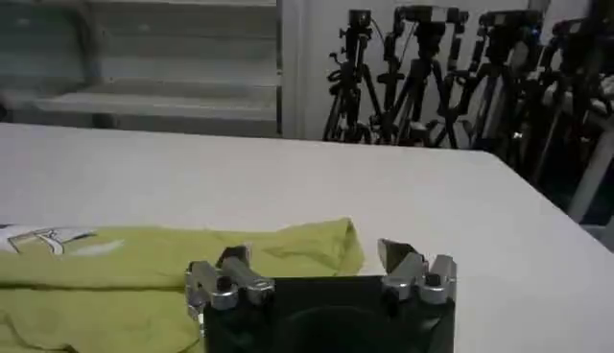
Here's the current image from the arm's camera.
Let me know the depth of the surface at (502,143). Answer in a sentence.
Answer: The distance between the lens and the surface at (502,143) is 112.2 cm.
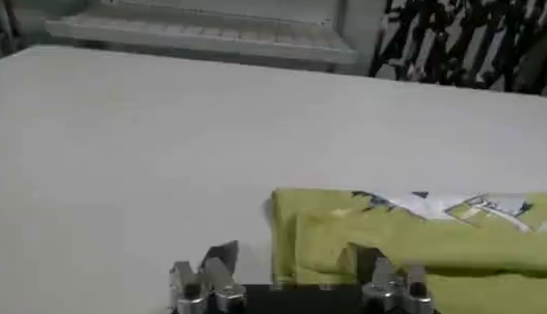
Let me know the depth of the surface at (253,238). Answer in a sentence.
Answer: The distance between the lens and the surface at (253,238) is 23.7 cm.
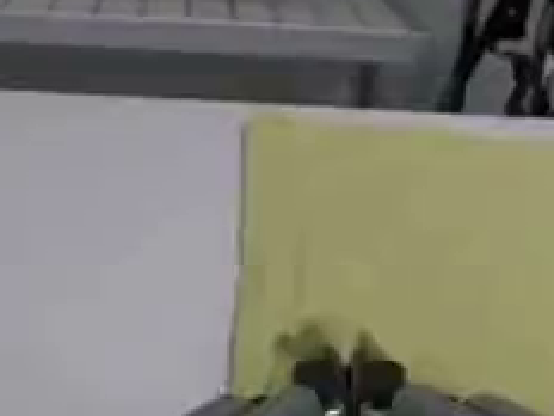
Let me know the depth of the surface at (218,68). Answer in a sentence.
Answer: The distance between the lens and the surface at (218,68) is 133.9 cm.
